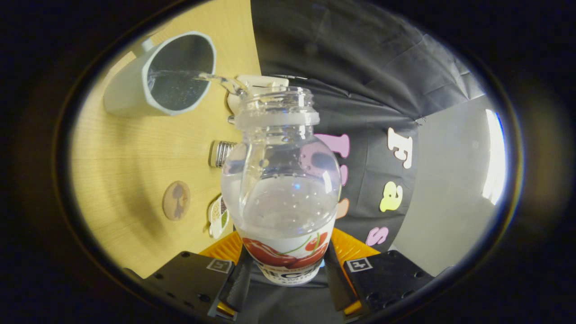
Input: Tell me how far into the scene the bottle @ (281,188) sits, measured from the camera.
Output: Approx. 68 millimeters.
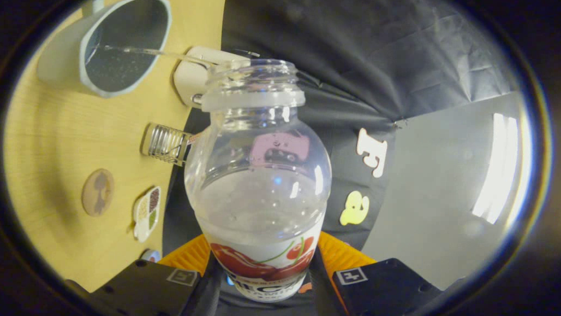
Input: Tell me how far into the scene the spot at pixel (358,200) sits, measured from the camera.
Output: Approx. 1109 millimeters.
